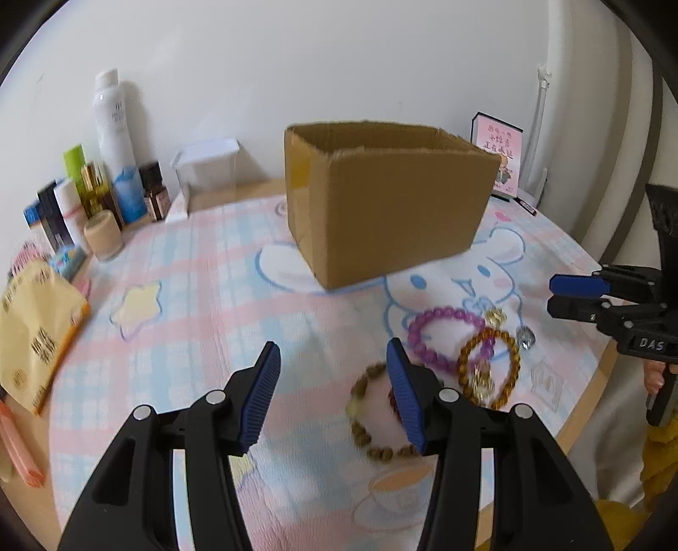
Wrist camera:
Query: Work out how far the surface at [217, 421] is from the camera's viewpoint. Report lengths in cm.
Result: 6.5 cm
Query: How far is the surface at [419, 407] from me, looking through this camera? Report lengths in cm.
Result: 7.2 cm
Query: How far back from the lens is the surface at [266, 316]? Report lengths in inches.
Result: 7.5 in
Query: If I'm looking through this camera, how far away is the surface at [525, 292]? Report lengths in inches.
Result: 9.2 in
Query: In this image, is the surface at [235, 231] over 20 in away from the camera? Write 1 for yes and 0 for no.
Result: 0
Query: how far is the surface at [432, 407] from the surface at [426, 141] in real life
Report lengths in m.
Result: 0.274 m
